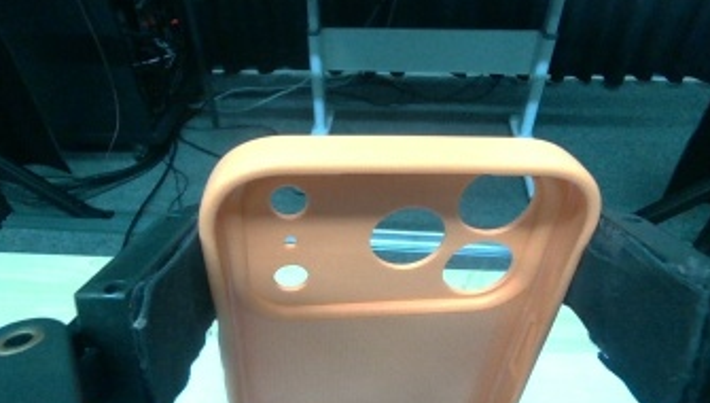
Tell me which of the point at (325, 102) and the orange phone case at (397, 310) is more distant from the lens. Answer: point at (325, 102)
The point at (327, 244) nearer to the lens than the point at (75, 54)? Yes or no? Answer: yes
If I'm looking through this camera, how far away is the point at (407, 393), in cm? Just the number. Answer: 11.2
